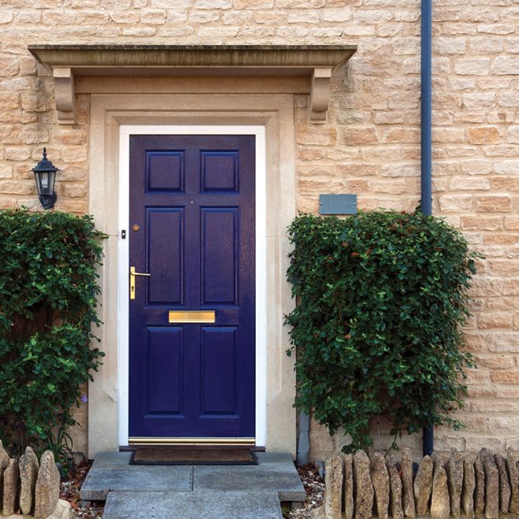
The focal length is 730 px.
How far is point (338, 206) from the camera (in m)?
5.266
